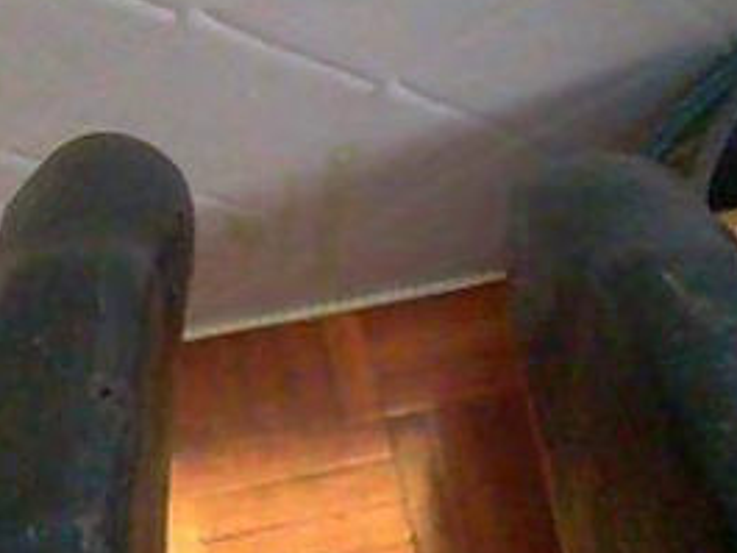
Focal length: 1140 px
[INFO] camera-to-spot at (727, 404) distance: 6.8 cm.
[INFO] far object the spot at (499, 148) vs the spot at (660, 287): The spot at (499, 148).
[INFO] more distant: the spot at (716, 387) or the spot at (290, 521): The spot at (290, 521).
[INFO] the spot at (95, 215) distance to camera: 8.4 cm.
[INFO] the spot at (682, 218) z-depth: 8.6 cm.
